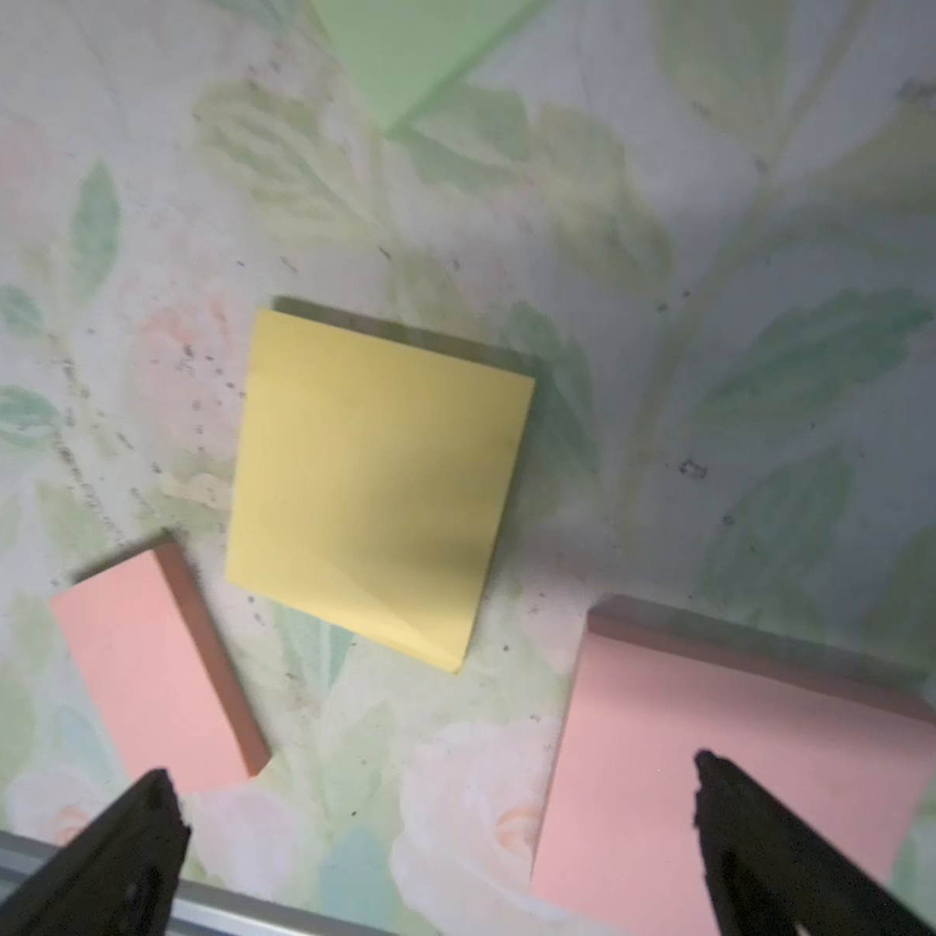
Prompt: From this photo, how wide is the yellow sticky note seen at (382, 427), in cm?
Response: Around 7.7 centimeters across.

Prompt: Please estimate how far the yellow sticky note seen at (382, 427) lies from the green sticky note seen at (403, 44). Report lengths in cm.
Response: Roughly 8.7 centimeters in a straight line.

